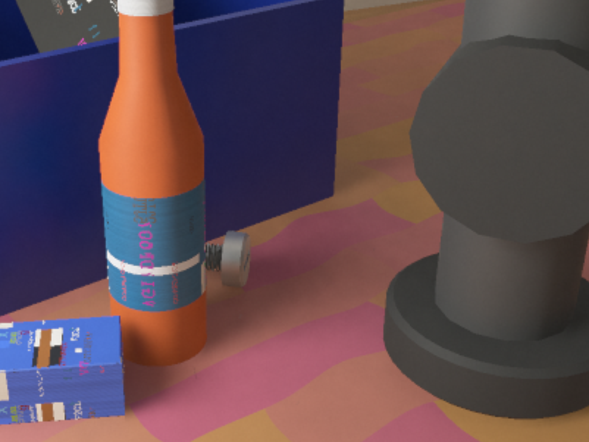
What's the camera's distance to the bottle at 153,184 in mm? Number only.
497
How far into the scene is the spot at pixel 580,400, counting from the camera in mm? Number only.
528
Give me the depth of the spot at pixel 253,196. In mm, please. Number only.
706
Does the camera see the spot at pixel 209,77 from a shorter distance than the spot at pixel 137,209? Answer yes or no.
No.
What's the z-distance of the spot at pixel 363,388 from the camera in mm? Number only.
546
